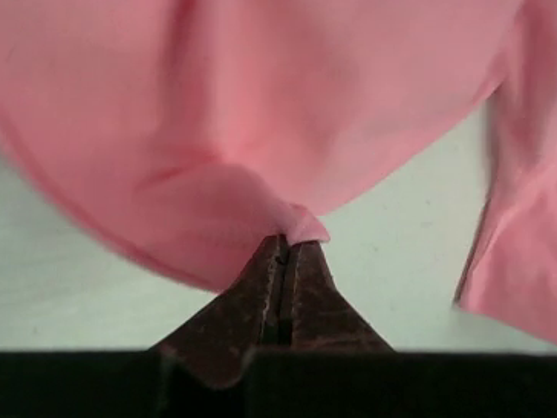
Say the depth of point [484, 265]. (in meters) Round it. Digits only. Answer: 0.38
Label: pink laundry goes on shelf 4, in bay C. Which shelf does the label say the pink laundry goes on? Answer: Shelf 4
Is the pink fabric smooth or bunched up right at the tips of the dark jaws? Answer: It is bunched up into a small fold there.
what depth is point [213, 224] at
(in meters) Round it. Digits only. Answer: 0.18
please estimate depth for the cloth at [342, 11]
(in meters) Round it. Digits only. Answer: 0.20
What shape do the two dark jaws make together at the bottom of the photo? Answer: Together they make a roughly triangular shape with the narrow end at the top.
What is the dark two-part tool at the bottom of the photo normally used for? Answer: It is normally used for gripping and picking things up.
